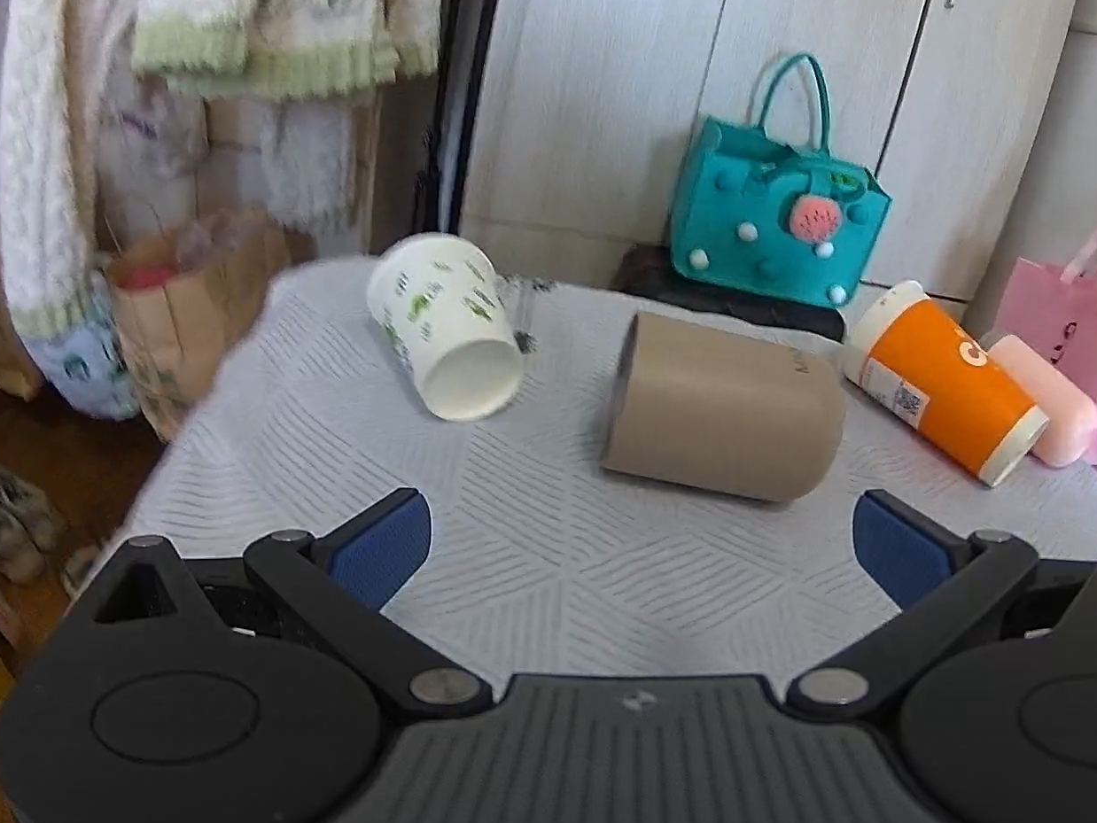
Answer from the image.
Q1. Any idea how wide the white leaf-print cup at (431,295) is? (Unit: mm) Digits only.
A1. 57

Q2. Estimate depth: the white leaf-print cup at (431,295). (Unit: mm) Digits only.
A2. 306

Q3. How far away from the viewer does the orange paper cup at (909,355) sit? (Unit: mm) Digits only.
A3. 390

